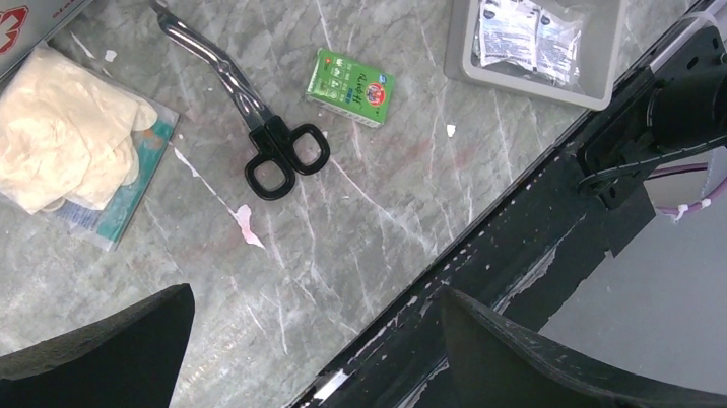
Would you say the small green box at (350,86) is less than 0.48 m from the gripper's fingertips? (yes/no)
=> Yes
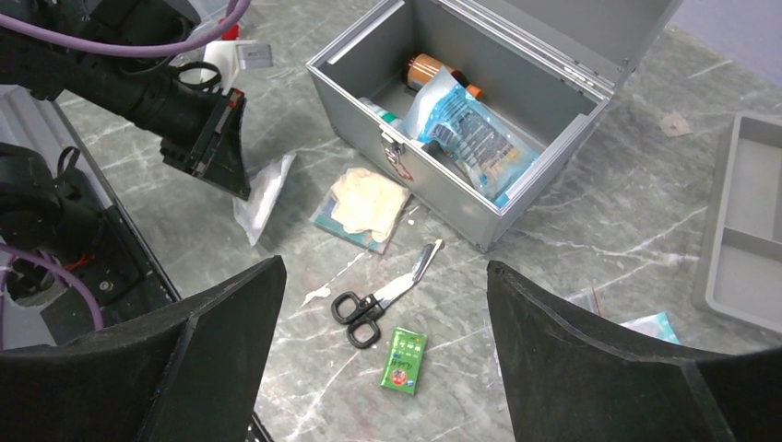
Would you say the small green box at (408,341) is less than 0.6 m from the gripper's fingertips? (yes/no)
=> Yes
